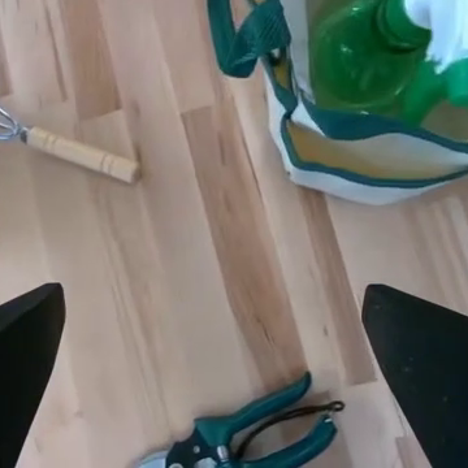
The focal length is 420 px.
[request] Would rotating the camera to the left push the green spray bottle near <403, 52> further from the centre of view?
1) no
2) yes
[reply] 2
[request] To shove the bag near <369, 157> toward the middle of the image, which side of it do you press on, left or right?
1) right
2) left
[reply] 1
